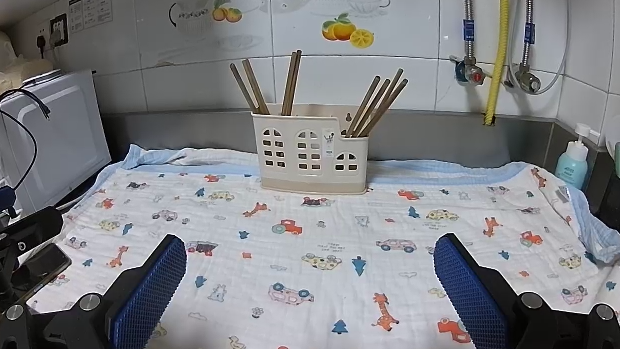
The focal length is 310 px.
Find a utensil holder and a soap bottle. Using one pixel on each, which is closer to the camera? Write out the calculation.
Utensil holder: pixel (304, 152), depth: about 51.4 cm
Soap bottle: pixel (571, 168), depth: about 41.4 cm
Compare the depths: 41.4 < 51.4
Closer to the camera: soap bottle
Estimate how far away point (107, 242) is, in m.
0.409
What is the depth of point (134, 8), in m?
0.583
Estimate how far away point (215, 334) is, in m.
0.280
